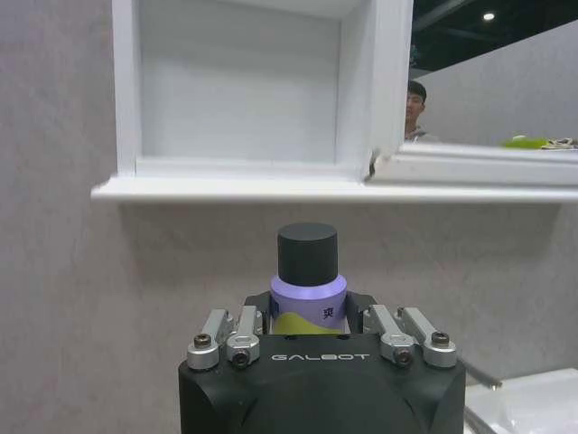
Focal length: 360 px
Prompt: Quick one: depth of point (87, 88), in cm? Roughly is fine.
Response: Looks like 41 cm.

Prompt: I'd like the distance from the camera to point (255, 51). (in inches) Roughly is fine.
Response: It's 18 in away.

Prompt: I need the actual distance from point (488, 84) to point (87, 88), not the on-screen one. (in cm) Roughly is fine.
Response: 54 cm or so.

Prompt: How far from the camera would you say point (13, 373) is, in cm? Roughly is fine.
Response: Depth: 43 cm.

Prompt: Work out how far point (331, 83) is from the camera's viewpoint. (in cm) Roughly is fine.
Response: It's 51 cm away.

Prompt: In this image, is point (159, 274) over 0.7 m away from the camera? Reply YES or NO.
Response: NO

